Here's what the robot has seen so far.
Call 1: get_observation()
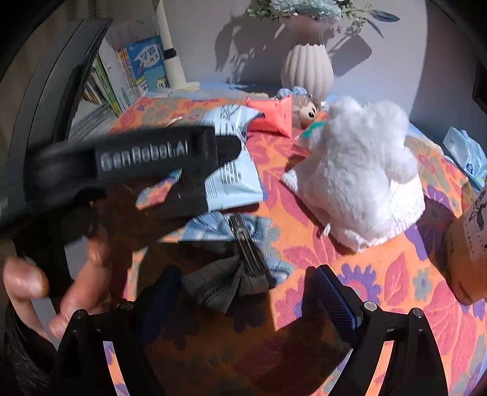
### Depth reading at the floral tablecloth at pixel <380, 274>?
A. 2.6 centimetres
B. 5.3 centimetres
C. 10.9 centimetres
C

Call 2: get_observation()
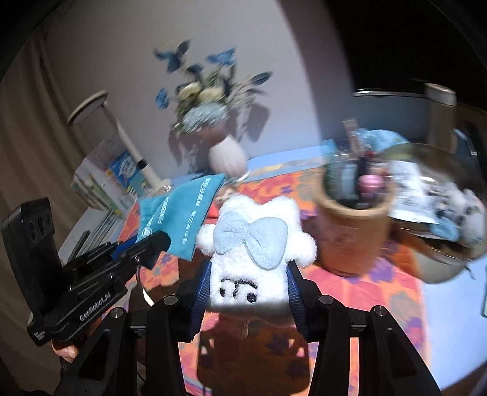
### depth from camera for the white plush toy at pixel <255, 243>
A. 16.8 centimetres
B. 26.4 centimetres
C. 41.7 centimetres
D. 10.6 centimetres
D

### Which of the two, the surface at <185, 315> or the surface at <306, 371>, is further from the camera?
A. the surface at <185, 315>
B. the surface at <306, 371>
B

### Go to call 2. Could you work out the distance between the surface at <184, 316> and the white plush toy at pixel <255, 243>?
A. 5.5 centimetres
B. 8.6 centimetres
A

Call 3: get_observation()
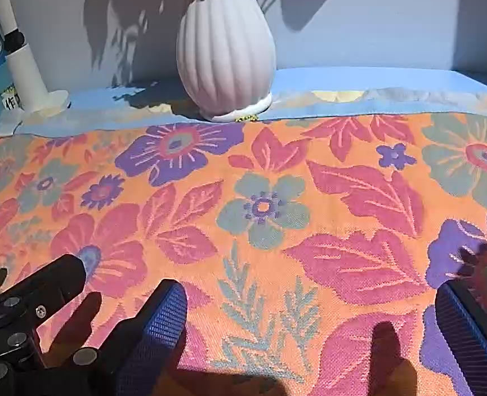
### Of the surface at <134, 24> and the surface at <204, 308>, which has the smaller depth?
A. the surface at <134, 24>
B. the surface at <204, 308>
B

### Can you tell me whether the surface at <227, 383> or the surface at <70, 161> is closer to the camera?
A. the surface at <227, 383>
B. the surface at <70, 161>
A

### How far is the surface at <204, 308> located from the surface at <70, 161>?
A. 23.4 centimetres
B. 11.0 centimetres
A

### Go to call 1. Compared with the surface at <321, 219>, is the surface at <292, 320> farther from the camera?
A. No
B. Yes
A

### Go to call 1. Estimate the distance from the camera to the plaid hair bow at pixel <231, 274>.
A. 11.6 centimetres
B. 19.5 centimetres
A

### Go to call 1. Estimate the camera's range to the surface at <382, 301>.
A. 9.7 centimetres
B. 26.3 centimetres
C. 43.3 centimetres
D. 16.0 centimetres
A

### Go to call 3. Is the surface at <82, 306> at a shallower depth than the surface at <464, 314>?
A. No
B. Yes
A

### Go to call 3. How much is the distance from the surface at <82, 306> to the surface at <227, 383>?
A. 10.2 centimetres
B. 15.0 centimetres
A

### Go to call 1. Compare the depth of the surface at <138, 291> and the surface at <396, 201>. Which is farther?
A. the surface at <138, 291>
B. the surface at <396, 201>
A

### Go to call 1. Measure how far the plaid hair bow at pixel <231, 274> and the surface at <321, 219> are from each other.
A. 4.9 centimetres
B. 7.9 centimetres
B

